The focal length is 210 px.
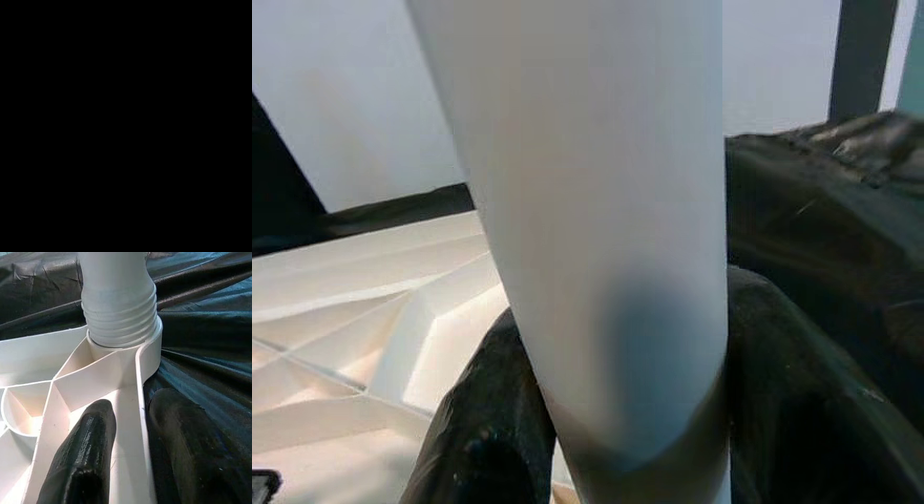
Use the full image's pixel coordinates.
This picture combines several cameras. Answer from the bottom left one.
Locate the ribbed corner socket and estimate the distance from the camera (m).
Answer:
[121, 315], 0.133 m

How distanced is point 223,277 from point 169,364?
0.448 ft

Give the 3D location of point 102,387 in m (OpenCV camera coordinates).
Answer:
(-0.018, 0.007, 0.162)

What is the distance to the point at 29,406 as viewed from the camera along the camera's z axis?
163mm

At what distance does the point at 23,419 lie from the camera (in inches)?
6.22

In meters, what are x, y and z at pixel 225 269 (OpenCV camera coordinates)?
(0.108, -0.118, 0.235)

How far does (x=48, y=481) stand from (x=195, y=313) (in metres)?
0.182

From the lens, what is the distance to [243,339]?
0.178 meters

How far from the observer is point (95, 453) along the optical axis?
0.205ft

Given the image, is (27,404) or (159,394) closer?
(159,394)

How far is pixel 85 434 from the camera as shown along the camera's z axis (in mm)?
68

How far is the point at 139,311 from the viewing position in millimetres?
134

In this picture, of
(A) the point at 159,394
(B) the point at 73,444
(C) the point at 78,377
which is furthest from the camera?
(C) the point at 78,377

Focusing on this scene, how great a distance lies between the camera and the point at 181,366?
0.172m

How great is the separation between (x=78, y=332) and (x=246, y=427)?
14.9 centimetres

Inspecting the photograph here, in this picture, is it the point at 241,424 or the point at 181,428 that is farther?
the point at 241,424

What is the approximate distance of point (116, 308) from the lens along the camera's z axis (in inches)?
5.14
